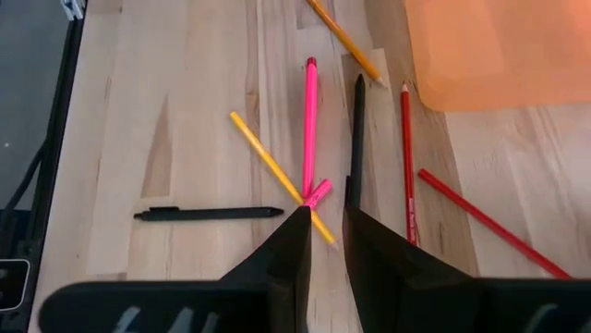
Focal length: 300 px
[request] Suppose you drive the end effector forward by 30 centimeters. Would you still come up short of the yellow pencil at (278, 173)? Answer in JSON.
[reply] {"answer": false}
[request] Along the gripper's forward direction, how far do the fingertips have left to the pink pen at (310, 125), in centimeters? Answer in JSON.
[reply] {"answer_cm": 18.7}
[request] The black pen at (355, 139) is on the left or the right of the end effector? Answer in JSON.
[reply] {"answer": "right"}
[request] hmm, the yellow pencil at (278, 173)... left of my hand or right? Answer in JSON.
[reply] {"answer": "left"}
[request] Report the depth value at the black pen at (355, 139). (in centimeters) Answer in JSON.
[reply] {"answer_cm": 28.2}
[request] Give the lateral move that would center the gripper on the pink pen at (310, 125). (in centimeters) Answer in JSON. Count right as positive.
[reply] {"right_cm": -0.2}
